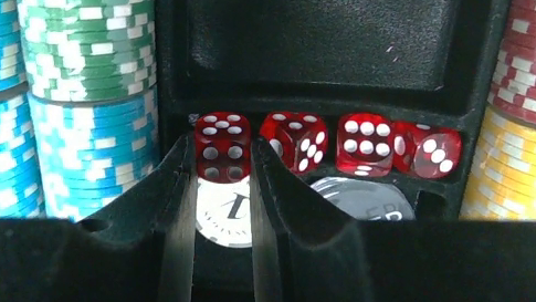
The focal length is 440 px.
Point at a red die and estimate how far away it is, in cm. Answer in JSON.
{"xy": [222, 133], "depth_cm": 13.9}
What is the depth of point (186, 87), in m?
0.149
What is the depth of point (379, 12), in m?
0.145
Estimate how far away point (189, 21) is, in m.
0.150
